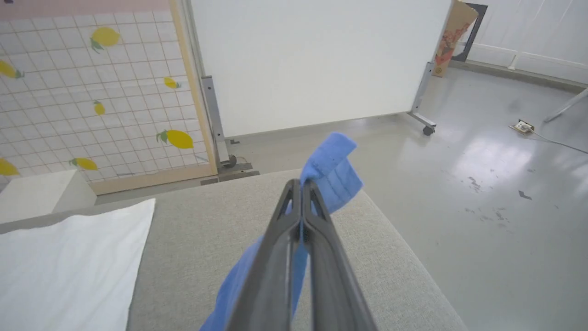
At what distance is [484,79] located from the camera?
210.1cm

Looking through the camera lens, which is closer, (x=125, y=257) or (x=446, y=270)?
(x=125, y=257)

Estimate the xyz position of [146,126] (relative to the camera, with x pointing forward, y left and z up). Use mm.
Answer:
(789, 521, 136)

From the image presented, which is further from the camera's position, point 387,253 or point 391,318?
point 387,253

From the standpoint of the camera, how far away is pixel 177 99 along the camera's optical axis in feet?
2.518

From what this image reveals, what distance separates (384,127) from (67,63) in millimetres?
1422

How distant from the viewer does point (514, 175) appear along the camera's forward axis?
3.326 feet

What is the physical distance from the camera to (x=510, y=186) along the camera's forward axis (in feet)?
3.162

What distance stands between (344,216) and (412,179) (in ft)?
2.473

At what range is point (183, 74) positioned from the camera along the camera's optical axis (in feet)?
2.390

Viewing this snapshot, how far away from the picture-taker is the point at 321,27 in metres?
0.941

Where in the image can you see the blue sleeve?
(332, 163)

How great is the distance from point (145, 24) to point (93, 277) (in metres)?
0.660

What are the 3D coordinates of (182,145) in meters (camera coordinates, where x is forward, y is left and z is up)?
(0.873, 0.432, 0.077)

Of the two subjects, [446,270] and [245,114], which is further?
[245,114]

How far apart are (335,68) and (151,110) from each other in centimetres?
79.7

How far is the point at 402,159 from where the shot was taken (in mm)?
1114

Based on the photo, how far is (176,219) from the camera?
377mm
